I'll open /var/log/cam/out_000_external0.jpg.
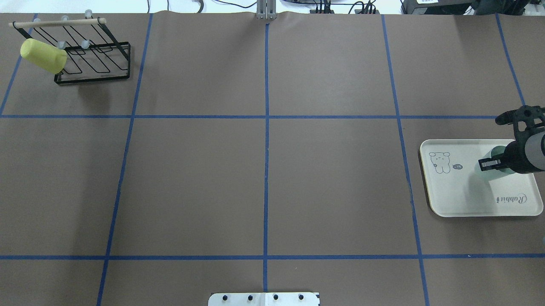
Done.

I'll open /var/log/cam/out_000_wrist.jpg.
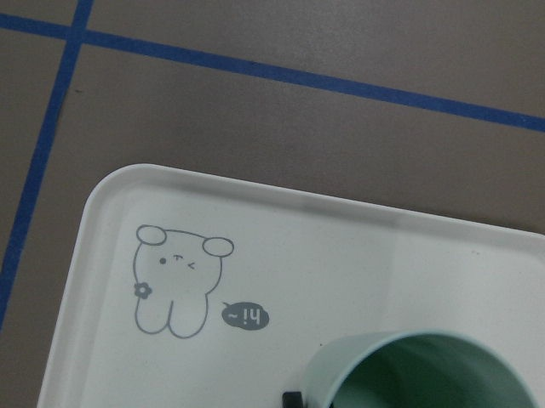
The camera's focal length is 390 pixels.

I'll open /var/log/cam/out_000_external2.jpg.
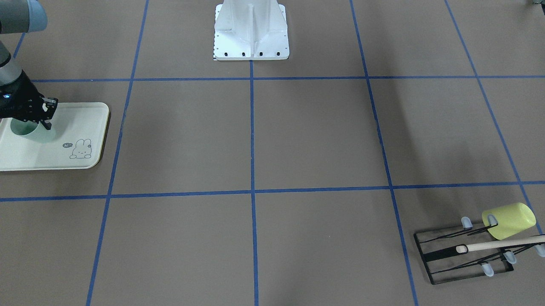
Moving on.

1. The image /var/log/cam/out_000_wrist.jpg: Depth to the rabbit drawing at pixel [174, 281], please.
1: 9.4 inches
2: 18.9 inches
1
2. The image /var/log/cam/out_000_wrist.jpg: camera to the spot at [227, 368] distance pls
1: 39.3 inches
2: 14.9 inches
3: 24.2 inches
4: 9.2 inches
4
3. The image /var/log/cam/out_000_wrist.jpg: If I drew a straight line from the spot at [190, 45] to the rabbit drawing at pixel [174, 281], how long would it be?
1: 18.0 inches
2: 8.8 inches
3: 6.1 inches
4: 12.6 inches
3
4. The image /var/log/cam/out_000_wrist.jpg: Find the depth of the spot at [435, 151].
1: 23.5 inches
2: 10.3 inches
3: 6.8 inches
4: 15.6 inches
2
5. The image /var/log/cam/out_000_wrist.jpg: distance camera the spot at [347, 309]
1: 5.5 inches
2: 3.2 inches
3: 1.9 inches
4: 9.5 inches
4
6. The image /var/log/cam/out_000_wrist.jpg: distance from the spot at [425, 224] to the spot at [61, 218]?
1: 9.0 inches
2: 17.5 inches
1
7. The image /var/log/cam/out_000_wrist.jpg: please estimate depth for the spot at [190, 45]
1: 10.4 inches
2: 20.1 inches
1
